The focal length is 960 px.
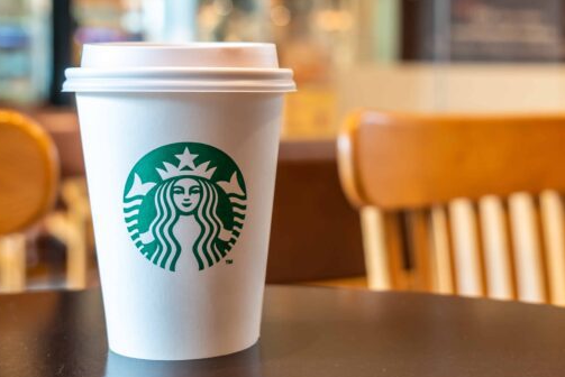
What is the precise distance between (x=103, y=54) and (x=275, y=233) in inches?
48.4

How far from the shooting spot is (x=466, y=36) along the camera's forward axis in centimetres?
670

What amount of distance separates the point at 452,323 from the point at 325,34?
646 centimetres

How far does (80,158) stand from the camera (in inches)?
99.1

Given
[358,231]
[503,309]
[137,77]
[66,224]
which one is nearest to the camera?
[137,77]

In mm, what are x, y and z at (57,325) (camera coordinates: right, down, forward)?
(-139, 85, 630)

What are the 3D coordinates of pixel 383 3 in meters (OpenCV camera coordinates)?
(0.74, -1.36, 6.97)

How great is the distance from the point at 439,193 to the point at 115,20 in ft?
16.5

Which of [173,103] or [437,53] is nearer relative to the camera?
[173,103]

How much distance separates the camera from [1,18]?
6.62 m

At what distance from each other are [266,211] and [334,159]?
130cm

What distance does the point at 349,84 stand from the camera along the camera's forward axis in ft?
21.6

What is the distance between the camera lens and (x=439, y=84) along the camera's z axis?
5.81 m

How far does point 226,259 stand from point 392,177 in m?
0.53

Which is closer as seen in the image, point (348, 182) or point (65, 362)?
point (65, 362)

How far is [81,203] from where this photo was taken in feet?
10.1

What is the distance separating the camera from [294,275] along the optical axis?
183 centimetres

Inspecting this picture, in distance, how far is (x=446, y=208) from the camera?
1.10 metres

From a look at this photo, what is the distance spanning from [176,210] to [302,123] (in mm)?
4439

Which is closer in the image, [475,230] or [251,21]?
[475,230]

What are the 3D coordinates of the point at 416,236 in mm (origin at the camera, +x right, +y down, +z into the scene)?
(149, 53, 1067)

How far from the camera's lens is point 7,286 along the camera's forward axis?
3.77 meters

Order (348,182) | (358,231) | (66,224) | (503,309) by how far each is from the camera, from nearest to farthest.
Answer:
(503,309)
(348,182)
(358,231)
(66,224)
